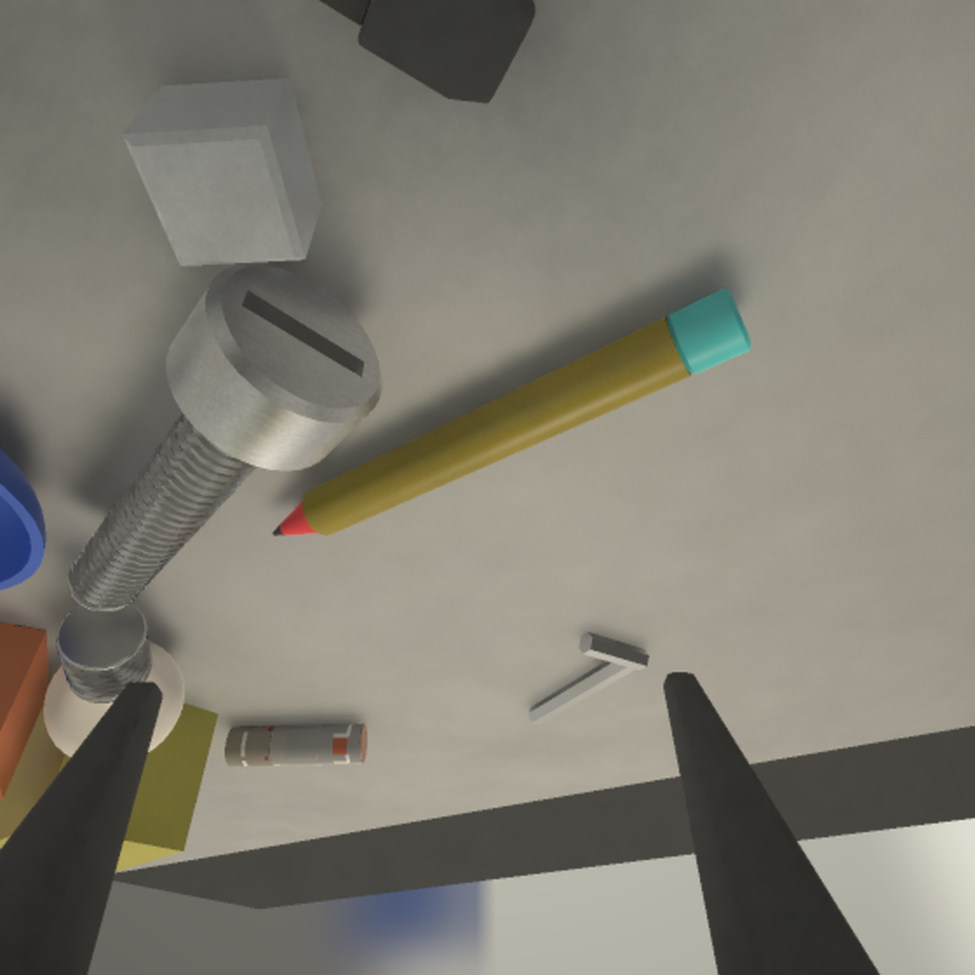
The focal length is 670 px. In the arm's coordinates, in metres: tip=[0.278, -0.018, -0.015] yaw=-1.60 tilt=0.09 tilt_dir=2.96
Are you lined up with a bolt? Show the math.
Bolt: pixel (237, 410)
Going straight down, the gripper lands at: (427, 480)
Error right in the picture ≈ -0.031 m
Error up in the picture ≈ 0.045 m
Picture right, in the arm's axes = (cos(yaw), sin(yaw)) = (cos(-1.60), sin(-1.60)) = (-0.029, -1.000)
Picture up, in the arm's axes = (-sin(yaw), cos(yaw)) = (1.000, -0.029)
Move = error right × picture right + error up × picture up = -0.031 × (-0.029, -1.000) + 0.045 × (1.000, -0.029) = (0.046, 0.030) m
New position = tip + move = (0.278, -0.018) + (0.046, 0.030) = (0.324, 0.012) m
Distance to move = √(0.046² + 0.030²) = 0.055 m
Lined up (within 0.02 m)? 0.055 ≥ 0.02, so no
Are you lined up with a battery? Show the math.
Battery: pixel (296, 746)
Going straight down, the gripper lands at: (427, 480)
Error right in the picture ≈ -0.072 m
Error up in the picture ≈ -0.195 m
Picture right, in the arm's axes = (cos(yaw), sin(yaw)) = (cos(-1.60), sin(-1.60)) = (-0.029, -1.000)
Picture up, in the arm's axes = (-sin(yaw), cos(yaw)) = (1.000, -0.029)
Move = error right × picture right + error up × picture up = -0.072 × (-0.029, -1.000) + (-0.195) × (1.000, -0.029) = (-0.193, 0.078) m
New position = tip + move = (0.278, -0.018) + (-0.193, 0.078) = (0.085, 0.060) m
Distance to move = √((-0.193)² + 0.078²) = 0.208 m
Lined up (within 0.02 m)? 0.208 ≥ 0.02, so no
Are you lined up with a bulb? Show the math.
Bulb: pixel (105, 671)
Going straight down, the gripper lands at: (427, 480)
Error right in the picture ≈ -0.103 m
Error up in the picture ≈ -0.068 m
Picture right, in the arm's axes = (cos(yaw), sin(yaw)) = (cos(-1.60), sin(-1.60)) = (-0.029, -1.000)
Picture up, in the arm's axes = (-sin(yaw), cos(yaw)) = (1.000, -0.029)
Move = error right × picture right + error up × picture up = -0.103 × (-0.029, -1.000) + (-0.068) × (1.000, -0.029) = (-0.065, 0.105) m
New position = tip + move = (0.278, -0.018) + (-0.065, 0.105) = (0.213, 0.087) m
Distance to move = √((-0.065)² + 0.105²) = 0.123 m
Lined up (within 0.02 m)? 0.123 ≥ 0.02, so no
